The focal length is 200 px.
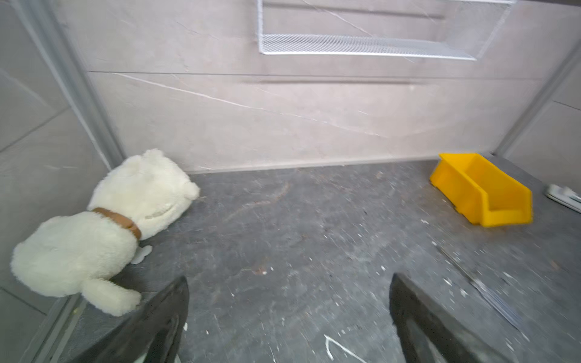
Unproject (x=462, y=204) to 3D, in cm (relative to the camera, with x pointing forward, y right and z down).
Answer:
(47.8, 40.5, 6.8)

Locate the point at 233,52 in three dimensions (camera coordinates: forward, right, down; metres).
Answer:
(0.419, -0.118, -0.235)

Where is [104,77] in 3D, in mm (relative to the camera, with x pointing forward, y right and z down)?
(404, -370, -180)

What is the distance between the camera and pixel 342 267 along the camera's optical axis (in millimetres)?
372

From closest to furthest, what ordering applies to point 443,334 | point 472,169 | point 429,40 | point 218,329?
point 443,334 → point 218,329 → point 429,40 → point 472,169

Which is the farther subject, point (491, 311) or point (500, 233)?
point (500, 233)

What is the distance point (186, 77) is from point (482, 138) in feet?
3.086

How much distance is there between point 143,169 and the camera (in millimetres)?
375

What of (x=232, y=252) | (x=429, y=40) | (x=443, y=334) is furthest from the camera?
(x=429, y=40)

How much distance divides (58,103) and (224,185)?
32.2cm

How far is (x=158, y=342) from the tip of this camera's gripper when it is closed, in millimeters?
54

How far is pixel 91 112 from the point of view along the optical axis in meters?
0.412

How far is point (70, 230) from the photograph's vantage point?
284 millimetres

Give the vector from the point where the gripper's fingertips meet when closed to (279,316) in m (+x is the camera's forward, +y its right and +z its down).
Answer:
(0.214, -0.016, 0.151)

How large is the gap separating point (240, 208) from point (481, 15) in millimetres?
615

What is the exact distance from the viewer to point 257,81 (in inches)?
18.14

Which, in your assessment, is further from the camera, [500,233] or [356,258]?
[500,233]

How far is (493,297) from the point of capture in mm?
346

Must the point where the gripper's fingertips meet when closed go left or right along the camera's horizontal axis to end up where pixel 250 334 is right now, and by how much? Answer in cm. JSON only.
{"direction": "left", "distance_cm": 5.6}

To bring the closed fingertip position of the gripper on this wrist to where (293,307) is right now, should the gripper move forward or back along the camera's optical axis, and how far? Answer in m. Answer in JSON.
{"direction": "forward", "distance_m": 0.224}

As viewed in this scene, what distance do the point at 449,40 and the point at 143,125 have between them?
0.721m

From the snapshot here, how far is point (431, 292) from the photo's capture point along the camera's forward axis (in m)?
0.347

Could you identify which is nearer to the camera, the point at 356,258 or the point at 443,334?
the point at 443,334

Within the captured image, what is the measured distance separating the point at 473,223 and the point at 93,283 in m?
0.716

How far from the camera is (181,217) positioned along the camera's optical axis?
430 mm

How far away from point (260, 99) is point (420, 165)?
1.715 ft

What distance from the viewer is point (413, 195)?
527mm
